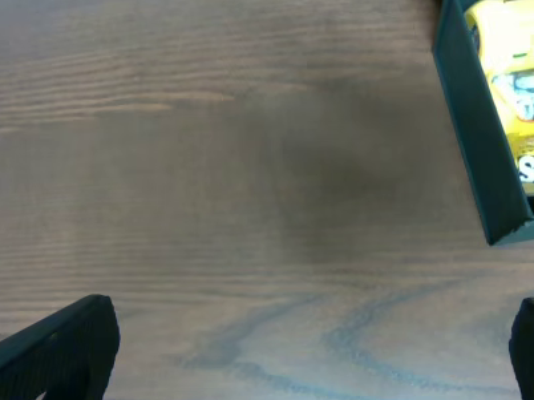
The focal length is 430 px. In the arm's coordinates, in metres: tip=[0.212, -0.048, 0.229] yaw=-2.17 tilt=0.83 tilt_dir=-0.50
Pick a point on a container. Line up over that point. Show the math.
Container: at (474, 128)
Going straight down, the gripper lands at: (344, 331)
Offset right in the image ≈ 0.101 m
Offset up in the image ≈ 0.141 m
Image right, in the arm's axes = (cos(yaw), sin(yaw)) = (cos(-2.17), sin(-2.17)) = (-0.564, -0.826)
Image up, in the arm's axes = (-sin(yaw), cos(yaw)) = (0.826, -0.564)
Move = offset right × image right + offset up × image up = 0.101 × (-0.564, -0.826) + 0.141 × (0.826, -0.564) = (0.060, -0.163) m
Target = tip + move = (0.212, -0.048) + (0.060, -0.163) = (0.272, -0.211) m
Length of the move = √(0.060² + (-0.163)²) = 0.174 m
Lined up before moving (within 0.02 m)? 0.174 ≥ 0.02, so no
